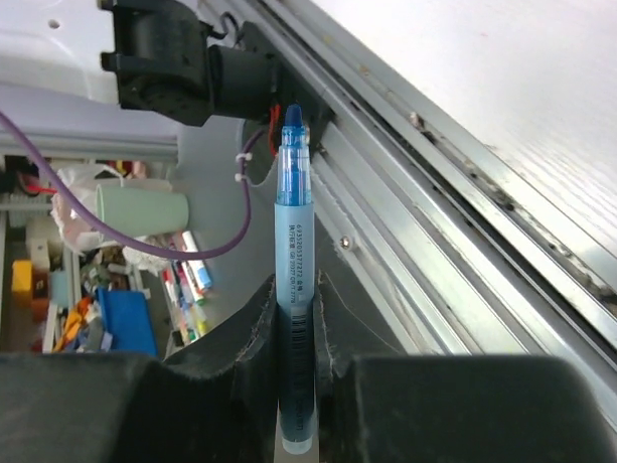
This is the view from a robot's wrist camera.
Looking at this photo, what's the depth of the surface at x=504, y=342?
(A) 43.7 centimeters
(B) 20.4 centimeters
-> (B) 20.4 centimeters
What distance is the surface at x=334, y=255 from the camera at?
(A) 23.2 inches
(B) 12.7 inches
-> (B) 12.7 inches
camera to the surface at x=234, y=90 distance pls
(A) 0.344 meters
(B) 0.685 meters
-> (A) 0.344 meters
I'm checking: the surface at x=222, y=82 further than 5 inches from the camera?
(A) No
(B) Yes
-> (B) Yes
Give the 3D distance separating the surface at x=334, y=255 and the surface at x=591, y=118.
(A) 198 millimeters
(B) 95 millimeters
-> (A) 198 millimeters
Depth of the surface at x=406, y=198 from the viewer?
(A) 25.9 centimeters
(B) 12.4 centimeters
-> (A) 25.9 centimeters
